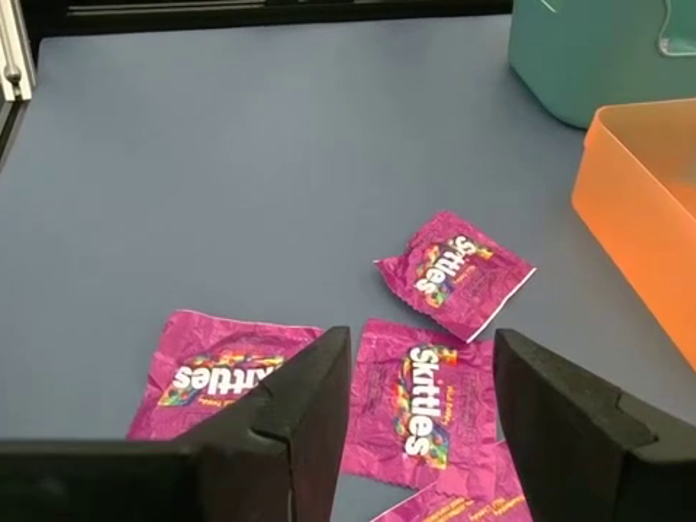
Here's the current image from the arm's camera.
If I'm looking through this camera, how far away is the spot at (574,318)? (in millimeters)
261 millimeters.

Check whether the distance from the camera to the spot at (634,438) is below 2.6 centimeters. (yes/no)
No.

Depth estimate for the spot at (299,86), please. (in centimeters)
41.1 centimeters.

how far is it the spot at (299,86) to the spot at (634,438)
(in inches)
15.8 inches.

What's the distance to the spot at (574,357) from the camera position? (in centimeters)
24.5 centimeters.

